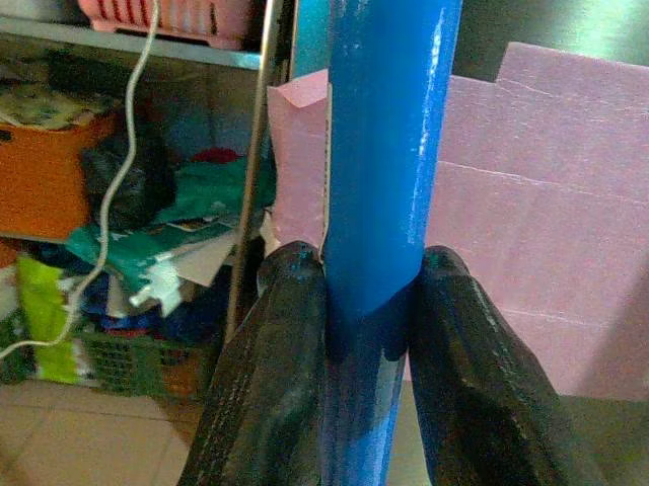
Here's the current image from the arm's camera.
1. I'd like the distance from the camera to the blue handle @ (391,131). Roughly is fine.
about 69mm
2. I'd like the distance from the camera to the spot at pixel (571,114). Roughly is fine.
about 410mm
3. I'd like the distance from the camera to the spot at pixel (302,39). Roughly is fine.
about 389mm
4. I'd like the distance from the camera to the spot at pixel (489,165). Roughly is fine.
about 430mm
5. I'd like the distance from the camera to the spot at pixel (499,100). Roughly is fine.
about 403mm
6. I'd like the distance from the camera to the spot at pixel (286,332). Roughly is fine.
about 66mm
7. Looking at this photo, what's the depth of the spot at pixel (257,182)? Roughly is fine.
about 739mm
